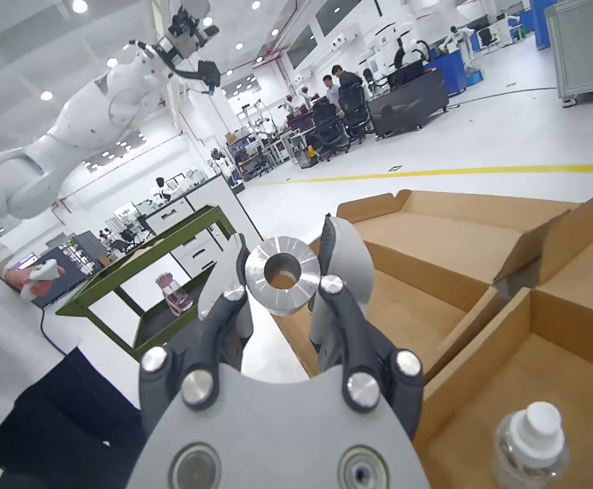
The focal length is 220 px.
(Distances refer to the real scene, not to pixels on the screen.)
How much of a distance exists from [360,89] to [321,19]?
142.71 inches

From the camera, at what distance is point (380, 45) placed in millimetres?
2692

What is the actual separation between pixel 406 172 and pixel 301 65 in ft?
17.75

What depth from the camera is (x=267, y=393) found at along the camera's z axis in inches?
2.22

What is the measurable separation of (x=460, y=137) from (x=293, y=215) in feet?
5.58

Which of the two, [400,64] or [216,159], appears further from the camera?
[216,159]

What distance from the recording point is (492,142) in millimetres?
1461

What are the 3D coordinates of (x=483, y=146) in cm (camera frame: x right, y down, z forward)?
(140.9, -63.4, 148.9)

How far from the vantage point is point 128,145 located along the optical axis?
5.62 m

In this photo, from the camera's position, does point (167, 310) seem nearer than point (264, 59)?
Yes

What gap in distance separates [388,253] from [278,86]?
692.7cm

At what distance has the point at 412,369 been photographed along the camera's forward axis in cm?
6.4

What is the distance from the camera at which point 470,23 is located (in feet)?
10.36

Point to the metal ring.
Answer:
(301, 267)

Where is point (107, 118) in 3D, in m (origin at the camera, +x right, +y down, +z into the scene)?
(-0.368, -0.236, 0.431)

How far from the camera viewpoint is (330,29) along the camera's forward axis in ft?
16.13

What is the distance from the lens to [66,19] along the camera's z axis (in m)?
2.88
